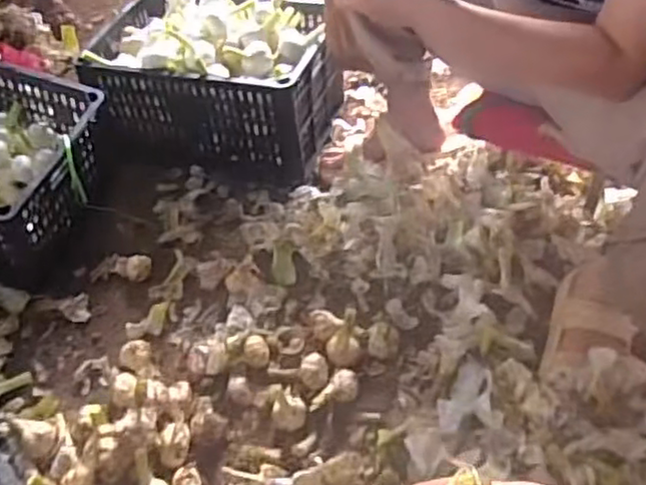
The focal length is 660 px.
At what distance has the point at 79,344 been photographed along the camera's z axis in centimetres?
103.0

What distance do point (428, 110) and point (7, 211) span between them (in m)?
0.701

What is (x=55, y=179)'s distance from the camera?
3.369 feet

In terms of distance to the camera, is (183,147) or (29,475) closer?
(29,475)

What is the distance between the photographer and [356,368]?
0.962 metres

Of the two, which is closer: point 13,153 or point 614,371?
point 614,371

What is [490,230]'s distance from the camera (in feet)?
3.435

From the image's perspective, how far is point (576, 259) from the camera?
104.6 centimetres

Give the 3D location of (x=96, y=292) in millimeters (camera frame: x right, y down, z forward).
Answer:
(-377, 82, 1086)

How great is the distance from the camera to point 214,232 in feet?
3.762

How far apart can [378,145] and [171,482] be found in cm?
63.4

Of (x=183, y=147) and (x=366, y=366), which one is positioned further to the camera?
(x=183, y=147)

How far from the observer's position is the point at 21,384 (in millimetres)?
975

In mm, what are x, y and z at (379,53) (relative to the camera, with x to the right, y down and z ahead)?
(94, -319, 1098)

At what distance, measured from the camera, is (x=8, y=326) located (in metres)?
1.044

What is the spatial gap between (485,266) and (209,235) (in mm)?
460

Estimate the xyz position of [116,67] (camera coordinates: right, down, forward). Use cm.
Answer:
(-36.0, -30.5, 111.1)

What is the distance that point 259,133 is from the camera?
1153 millimetres

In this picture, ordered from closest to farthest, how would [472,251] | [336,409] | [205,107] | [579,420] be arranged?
1. [579,420]
2. [336,409]
3. [472,251]
4. [205,107]

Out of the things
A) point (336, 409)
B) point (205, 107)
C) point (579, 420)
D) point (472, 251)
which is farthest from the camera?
point (205, 107)

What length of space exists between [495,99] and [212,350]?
55.8cm

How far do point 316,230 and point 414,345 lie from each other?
0.759 feet

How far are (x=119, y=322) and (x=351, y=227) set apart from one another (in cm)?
39.9
